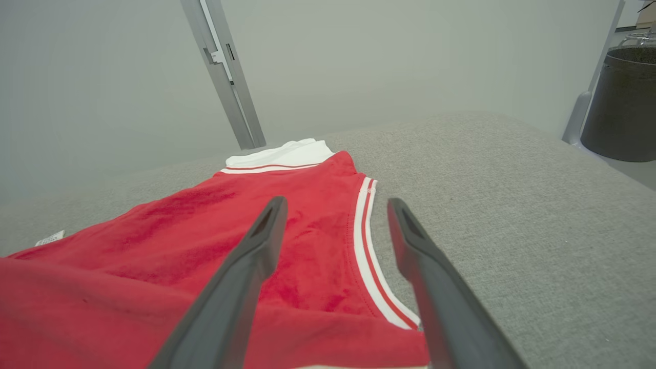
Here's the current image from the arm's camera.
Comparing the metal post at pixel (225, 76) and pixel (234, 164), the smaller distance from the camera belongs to pixel (234, 164).
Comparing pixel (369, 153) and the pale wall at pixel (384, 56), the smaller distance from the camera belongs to pixel (369, 153).
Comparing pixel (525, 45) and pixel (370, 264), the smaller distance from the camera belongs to pixel (370, 264).
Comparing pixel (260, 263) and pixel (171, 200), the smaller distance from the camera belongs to pixel (260, 263).
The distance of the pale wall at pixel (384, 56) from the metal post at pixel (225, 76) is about 39.3 cm.
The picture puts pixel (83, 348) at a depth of 15.7 cm.
